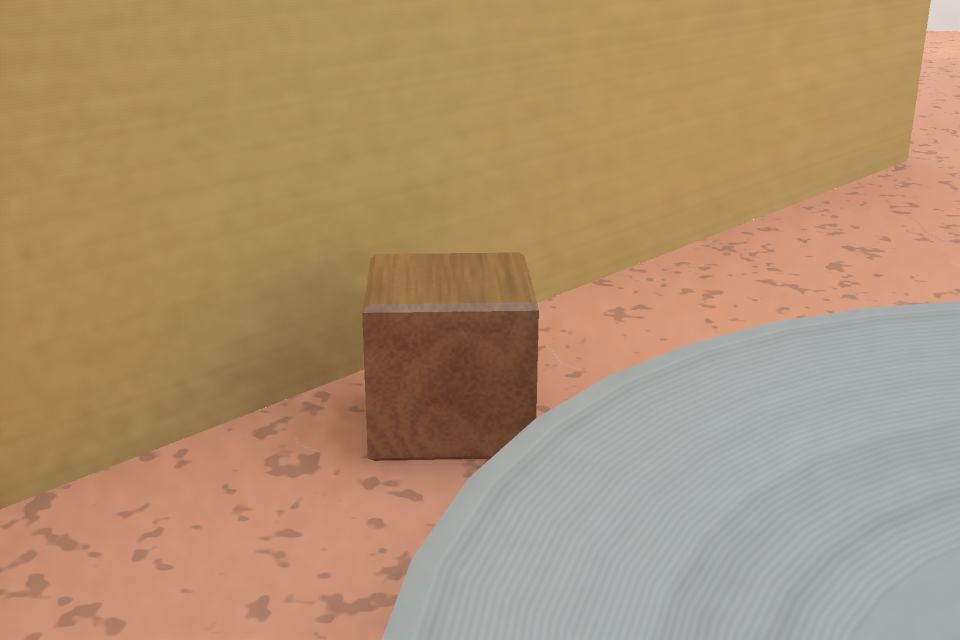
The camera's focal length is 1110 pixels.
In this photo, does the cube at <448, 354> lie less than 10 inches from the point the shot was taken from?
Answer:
Yes.
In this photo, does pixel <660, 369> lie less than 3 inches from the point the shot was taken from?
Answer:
No.
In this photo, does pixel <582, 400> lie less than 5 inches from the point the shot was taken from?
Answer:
No.
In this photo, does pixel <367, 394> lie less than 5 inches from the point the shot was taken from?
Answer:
No.
